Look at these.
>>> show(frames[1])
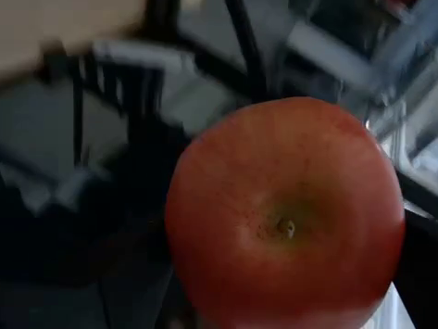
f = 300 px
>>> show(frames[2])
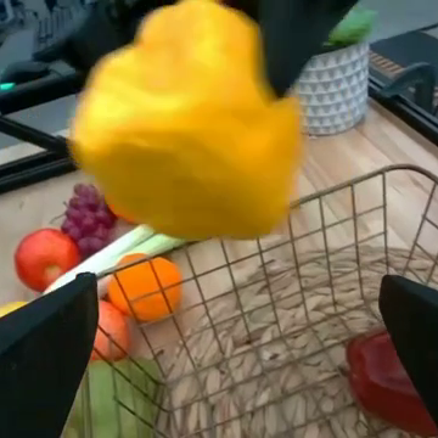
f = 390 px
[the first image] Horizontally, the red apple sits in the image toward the right.
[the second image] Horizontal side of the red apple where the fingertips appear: right
